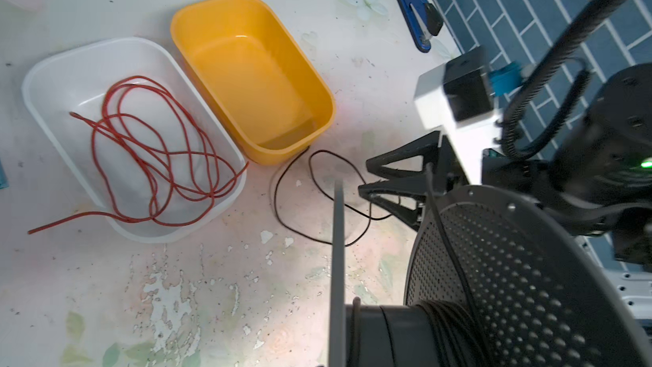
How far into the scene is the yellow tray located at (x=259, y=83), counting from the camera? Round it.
About 46 cm
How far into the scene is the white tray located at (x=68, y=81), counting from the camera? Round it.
About 34 cm
